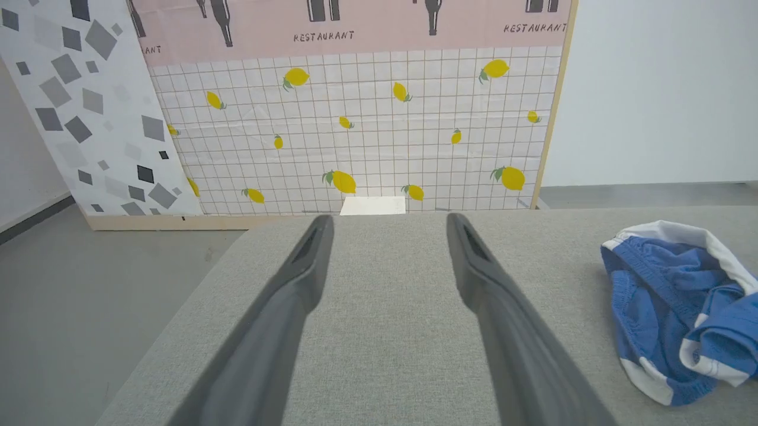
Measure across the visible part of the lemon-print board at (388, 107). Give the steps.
Actual size ~ 124.3 cm
Edges: (163, 107), (554, 107)
Apparent size = 554 - 163 = 391 px
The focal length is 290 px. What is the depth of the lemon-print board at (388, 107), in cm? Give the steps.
Distance from the camera = focal length * actual size / apparent size = 290 * 124.3 / 391 = 92.2 cm
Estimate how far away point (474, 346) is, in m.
0.282
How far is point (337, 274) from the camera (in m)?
0.388
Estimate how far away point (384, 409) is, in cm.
24.3
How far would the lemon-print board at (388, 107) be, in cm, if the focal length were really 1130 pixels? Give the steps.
Distance from the camera = focal length * actual size / apparent size = 1130 * 124.3 / 391 = 359.2 cm
